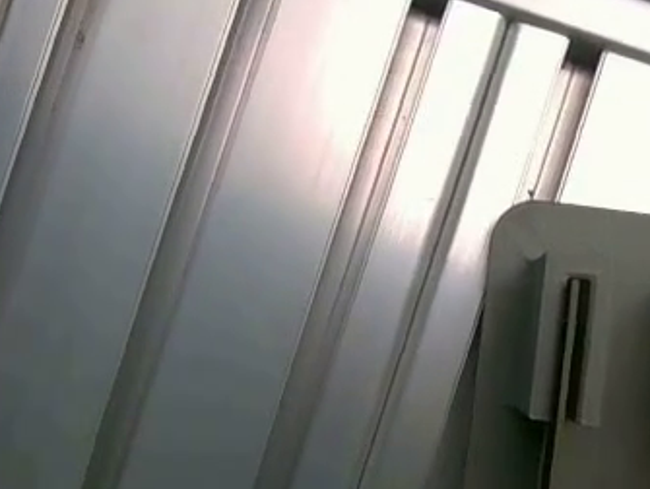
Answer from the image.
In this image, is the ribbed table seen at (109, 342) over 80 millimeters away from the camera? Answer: yep
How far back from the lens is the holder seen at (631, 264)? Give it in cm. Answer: About 17.4 centimeters from the camera.
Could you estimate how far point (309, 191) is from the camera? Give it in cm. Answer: 19.2 centimeters or so.
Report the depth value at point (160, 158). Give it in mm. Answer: Roughly 197 millimeters.
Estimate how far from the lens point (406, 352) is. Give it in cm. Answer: 18.4 centimeters or so.
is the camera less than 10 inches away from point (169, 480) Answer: yep
